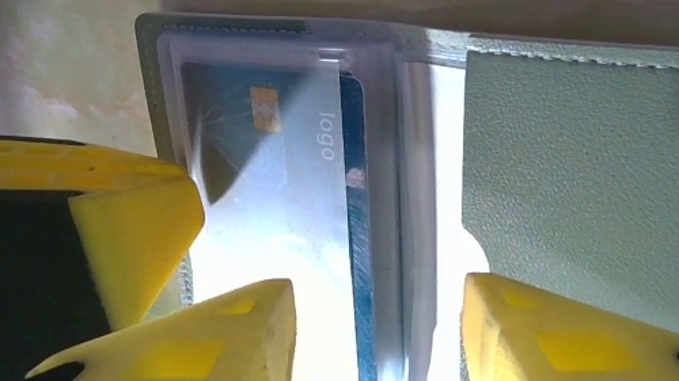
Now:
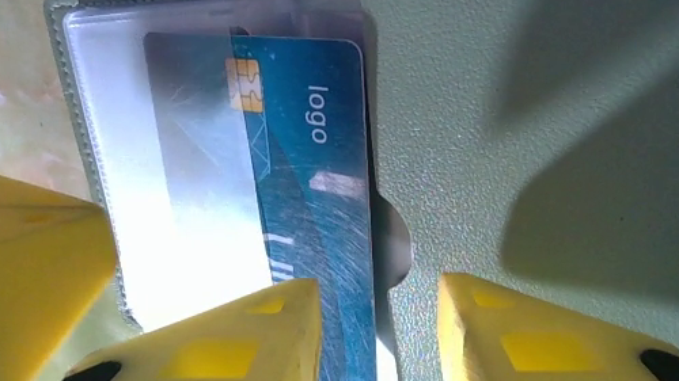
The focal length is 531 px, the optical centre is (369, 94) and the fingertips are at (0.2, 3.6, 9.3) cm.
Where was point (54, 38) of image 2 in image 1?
[144, 54]
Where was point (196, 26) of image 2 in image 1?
[292, 60]
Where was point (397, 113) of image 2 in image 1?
[489, 161]
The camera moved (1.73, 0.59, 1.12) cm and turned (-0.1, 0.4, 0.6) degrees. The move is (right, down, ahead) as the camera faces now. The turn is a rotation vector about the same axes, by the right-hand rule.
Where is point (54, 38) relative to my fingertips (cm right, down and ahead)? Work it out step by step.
In image 1: (144, 54)
Lens distortion: small
With the camera's turn undone = (144, 54) rotated by (0.1, -0.4, -0.6) degrees = (139, 55)
Parallax in x = 139 - 54 = 85 px
Pixels from centre = 139 - 369 = -230 px
Depth = (focal length × move right - pixels from centre × move ahead) / parallax = (531 × 1.73 - (-230) × 1.12) / 85 = (918.63 - (-257.6)) / 85 = 1176.23 / 85 = 13.8 cm
Right of the camera = (x - centre x) × depth / focal length = (54 - 369) × 13.8 / 531 = -8.2 cm
Down from the camera = (y - centre y) × depth / focal length = (38 - 94) × 13.8 / 531 = -1.5 cm
From the fingertips = (right, down, depth) - fingertips = (-8.2, -1.5, 13.8) - (0.2, 3.6, 9.3) = (-8.4, -5.1, 4.5) cm
Is that point where the fingertips would close? no
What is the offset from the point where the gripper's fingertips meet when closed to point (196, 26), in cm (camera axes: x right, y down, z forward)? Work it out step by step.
In image 1: (292, 60)
Lens distortion: small
With the camera's turn undone = (292, 60) rotated by (0.1, -0.4, -0.6) degrees = (288, 60)
Parallax in x = 288 - 196 = 92 px
Pixels from centre = 288 - 369 = -81 px
Depth = (focal length × move right - pixels from centre × move ahead) / parallax = (531 × 1.73 - (-81) × 1.12) / 92 = (918.63 - (-90.72)) / 92 = 1009.35 / 92 = 11.0 cm
Right of the camera = (x - centre x) × depth / focal length = (196 - 369) × 11.0 / 531 = -3.6 cm
Down from the camera = (y - centre y) × depth / focal length = (26 - 94) × 11.0 / 531 = -1.4 cm
From the fingertips = (right, down, depth) - fingertips = (-3.6, -1.4, 11.0) - (0.2, 3.6, 9.3) = (-3.8, -5.0, 1.7) cm
Is that point where the fingertips would close? no
